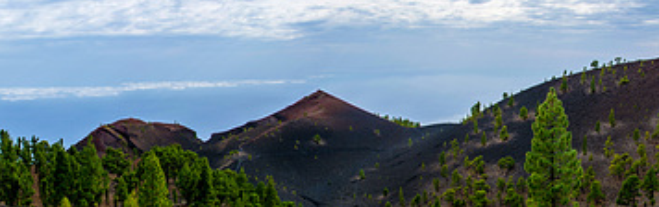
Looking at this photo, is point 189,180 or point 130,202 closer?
point 130,202

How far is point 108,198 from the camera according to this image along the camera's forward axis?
2912 inches

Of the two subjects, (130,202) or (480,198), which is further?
(480,198)

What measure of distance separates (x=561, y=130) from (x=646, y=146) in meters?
58.8

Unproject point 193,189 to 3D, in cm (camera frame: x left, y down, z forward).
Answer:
(1750, 1099, 7001)

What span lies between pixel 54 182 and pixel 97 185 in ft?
25.6

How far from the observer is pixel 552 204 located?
1329 inches

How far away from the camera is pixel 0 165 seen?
56.4m

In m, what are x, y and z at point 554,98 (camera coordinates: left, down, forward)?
(-11.63, -0.22, 32.65)

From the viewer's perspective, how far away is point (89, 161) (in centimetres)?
6398

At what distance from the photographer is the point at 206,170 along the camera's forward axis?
229ft

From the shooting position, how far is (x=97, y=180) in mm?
64396

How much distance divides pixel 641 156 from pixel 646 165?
10.7 feet

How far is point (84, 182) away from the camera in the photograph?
6002cm

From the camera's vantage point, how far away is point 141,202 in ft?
147

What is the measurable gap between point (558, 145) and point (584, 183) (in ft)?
154

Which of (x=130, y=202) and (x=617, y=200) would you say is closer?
(x=130, y=202)

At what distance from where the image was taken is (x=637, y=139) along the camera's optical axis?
85840 mm

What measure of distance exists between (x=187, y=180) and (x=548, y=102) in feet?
164

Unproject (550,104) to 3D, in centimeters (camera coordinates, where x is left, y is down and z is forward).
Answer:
(-1157, 7, 3298)

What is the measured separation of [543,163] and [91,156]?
2080 inches
